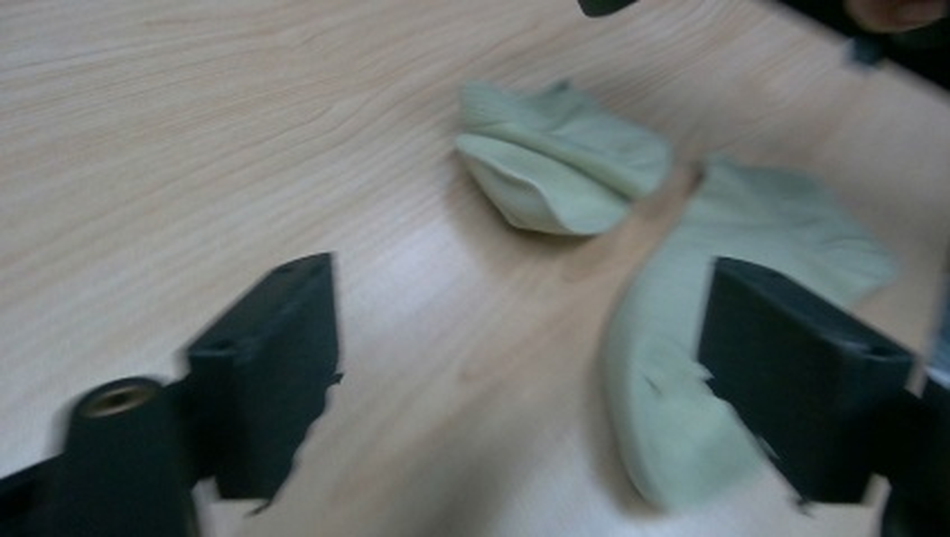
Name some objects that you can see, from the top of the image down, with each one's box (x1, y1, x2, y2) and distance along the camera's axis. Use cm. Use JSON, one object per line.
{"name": "light green cloth", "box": [457, 83, 672, 235], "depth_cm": 19.8}
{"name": "light green cloth", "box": [603, 157, 896, 510], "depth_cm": 15.1}

